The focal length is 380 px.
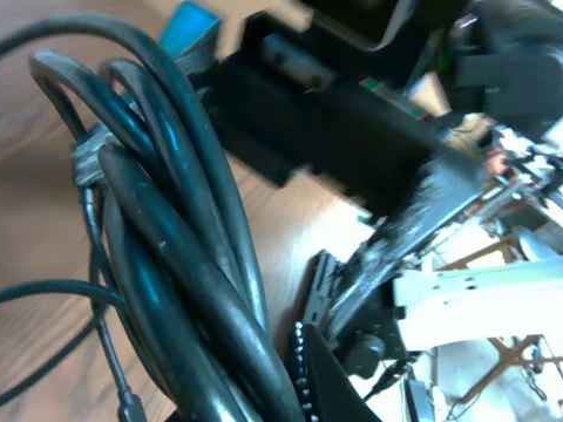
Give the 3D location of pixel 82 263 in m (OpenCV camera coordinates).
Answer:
(-0.207, 0.054, 0.392)

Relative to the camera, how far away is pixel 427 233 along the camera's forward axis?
129 millimetres

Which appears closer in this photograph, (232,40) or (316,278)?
(316,278)

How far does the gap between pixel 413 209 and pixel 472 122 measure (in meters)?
0.111

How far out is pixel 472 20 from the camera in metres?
0.198

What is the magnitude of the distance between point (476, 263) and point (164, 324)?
2.306 m

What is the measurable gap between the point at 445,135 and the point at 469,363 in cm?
249.5

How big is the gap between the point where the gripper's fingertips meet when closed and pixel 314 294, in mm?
448

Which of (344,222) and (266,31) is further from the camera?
(344,222)

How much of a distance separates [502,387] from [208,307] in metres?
2.800

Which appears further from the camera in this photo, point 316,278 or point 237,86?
point 316,278

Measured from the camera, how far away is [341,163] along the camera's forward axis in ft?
0.560

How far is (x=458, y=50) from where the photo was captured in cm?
19.8

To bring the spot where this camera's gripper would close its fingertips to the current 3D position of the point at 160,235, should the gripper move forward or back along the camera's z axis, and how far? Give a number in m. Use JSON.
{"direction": "back", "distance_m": 0.029}

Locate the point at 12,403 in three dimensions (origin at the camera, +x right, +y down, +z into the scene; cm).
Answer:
(-21.0, 15.0, 29.1)

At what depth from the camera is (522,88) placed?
195 millimetres

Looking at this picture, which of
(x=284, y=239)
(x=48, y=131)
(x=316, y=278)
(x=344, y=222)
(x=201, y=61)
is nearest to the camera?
(x=201, y=61)

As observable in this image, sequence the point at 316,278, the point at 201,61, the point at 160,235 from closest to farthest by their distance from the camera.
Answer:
1. the point at 160,235
2. the point at 201,61
3. the point at 316,278

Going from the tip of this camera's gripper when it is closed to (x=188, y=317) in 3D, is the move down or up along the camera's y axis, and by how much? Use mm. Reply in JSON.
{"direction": "up", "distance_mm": 16}

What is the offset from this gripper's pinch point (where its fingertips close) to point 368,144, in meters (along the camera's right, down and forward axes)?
(0.038, -0.061, 0.063)

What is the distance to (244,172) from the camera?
0.658 m

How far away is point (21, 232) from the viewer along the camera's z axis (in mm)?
375

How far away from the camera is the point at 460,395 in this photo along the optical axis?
78.54 inches

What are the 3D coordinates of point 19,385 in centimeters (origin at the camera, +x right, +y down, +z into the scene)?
(-21.1, 14.0, 30.1)

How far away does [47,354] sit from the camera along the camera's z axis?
325 millimetres

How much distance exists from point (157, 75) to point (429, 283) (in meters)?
0.338

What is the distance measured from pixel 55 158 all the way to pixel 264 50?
15.03 inches
